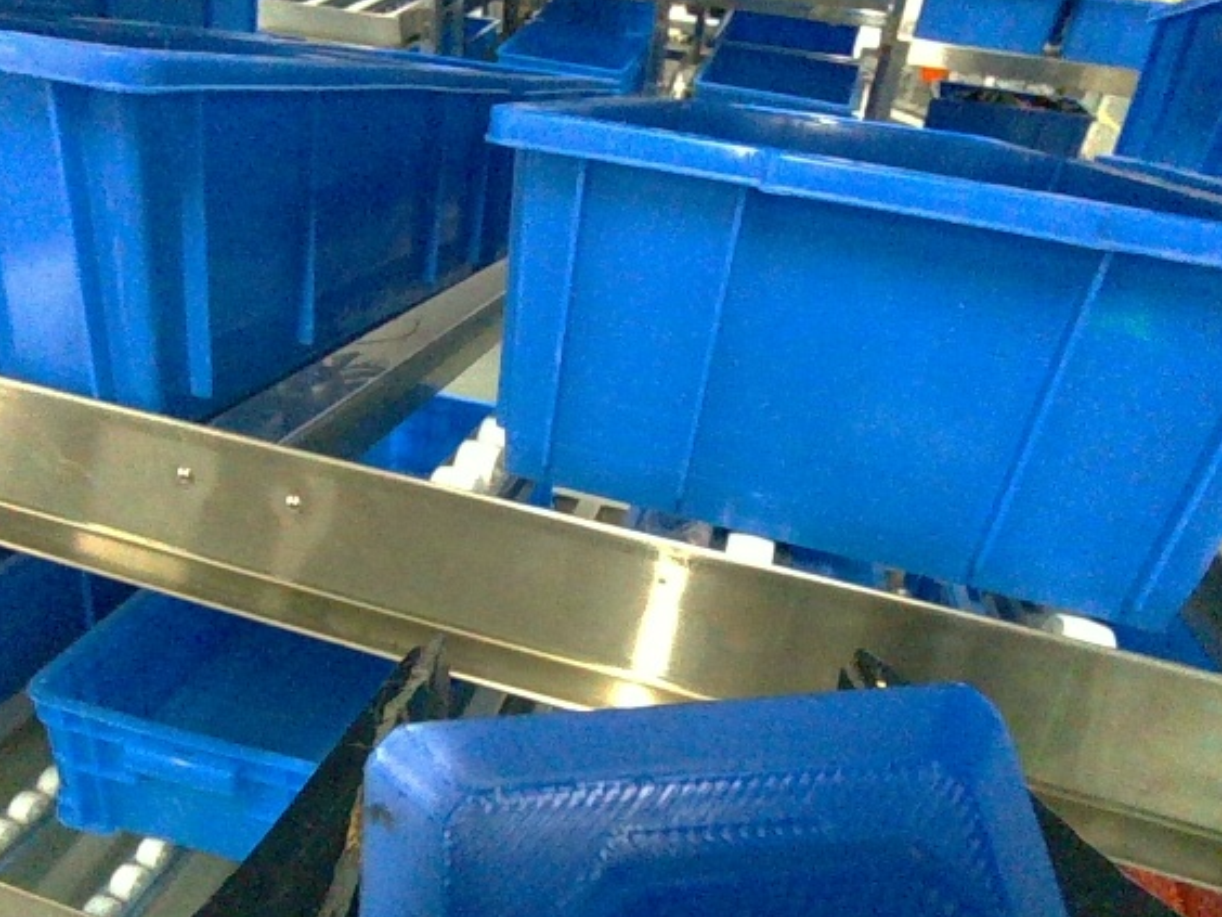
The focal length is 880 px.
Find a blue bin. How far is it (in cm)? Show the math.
Pixel: (846, 840)
Opposite edges: (365, 838), (1041, 838)
Size in pixels = 1041 - 365 = 676 px
True size ≈ 4.7 cm
Depth = focal length · true size / size in pixels = 880 · 4.7 / 676 = 6.1 cm
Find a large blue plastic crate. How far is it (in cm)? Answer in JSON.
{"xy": [133, 215], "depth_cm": 36.9}
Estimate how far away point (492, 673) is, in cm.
39.1
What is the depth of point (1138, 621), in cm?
37.8
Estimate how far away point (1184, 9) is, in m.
0.872
